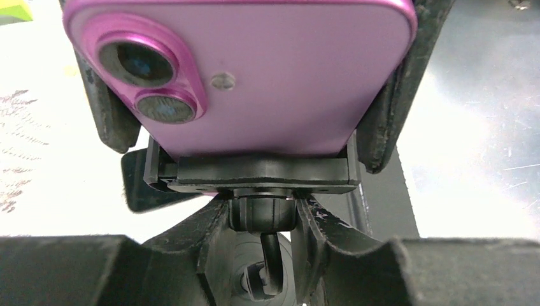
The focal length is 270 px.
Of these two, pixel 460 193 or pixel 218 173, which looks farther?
pixel 460 193

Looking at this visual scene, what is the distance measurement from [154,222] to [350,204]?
8.65 inches

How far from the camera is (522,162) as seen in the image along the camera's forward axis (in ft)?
1.206

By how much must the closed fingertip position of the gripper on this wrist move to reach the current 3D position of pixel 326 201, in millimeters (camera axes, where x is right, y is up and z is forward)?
(66, -35, 169)

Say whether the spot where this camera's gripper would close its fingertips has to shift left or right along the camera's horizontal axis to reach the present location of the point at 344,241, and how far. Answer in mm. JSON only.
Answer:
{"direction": "right", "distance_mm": 21}

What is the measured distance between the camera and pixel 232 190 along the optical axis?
114mm

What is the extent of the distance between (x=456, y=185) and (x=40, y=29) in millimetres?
590

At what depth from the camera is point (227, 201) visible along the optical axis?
0.112m

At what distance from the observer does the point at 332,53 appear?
0.060 meters

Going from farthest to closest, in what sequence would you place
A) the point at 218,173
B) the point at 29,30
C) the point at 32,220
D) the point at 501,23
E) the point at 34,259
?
the point at 501,23
the point at 29,30
the point at 32,220
the point at 218,173
the point at 34,259

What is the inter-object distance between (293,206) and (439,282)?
0.276 ft

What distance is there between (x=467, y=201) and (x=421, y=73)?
1.144 ft

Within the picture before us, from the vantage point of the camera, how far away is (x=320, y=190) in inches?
4.53

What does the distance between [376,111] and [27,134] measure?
0.391 metres

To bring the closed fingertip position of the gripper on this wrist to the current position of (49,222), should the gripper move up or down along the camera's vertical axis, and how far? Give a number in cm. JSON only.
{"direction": "down", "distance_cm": 5.0}

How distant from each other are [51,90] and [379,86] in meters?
0.407

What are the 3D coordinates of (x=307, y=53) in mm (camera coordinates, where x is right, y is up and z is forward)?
(8, 22, 60)

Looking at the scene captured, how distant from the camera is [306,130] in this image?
0.089 m

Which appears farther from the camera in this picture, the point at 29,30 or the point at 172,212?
the point at 29,30

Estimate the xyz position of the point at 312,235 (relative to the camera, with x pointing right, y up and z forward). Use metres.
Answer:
(0.012, -0.023, 0.078)

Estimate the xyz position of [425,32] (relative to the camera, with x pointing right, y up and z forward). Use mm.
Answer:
(35, 28, 62)

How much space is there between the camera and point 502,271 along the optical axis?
0.031 metres

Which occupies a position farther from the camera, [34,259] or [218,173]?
[218,173]

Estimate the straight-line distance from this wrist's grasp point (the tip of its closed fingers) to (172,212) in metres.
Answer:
0.185

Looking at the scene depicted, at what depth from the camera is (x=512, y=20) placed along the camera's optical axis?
0.482 metres

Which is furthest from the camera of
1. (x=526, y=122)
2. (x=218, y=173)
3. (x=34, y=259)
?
(x=526, y=122)

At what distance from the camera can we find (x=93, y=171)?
0.304 meters
